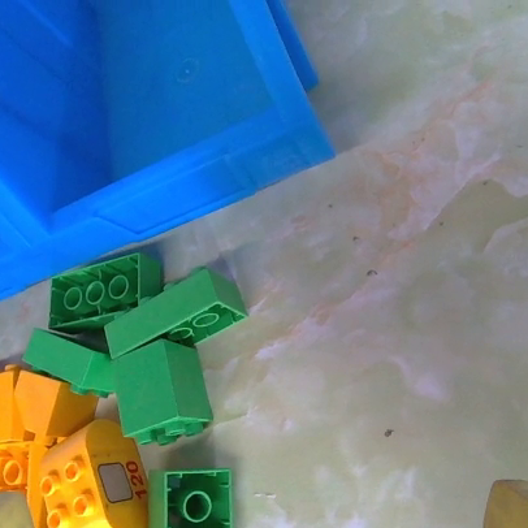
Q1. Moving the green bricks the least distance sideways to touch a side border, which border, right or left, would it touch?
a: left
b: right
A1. a: left

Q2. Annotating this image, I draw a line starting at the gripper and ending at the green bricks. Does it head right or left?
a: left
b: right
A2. a: left

